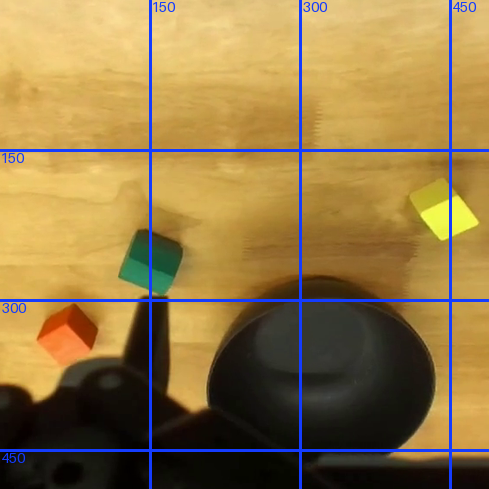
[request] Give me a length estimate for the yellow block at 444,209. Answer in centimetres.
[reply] 4.3 centimeters
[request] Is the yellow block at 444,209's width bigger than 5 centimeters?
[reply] nope
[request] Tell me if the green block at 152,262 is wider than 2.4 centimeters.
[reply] yep
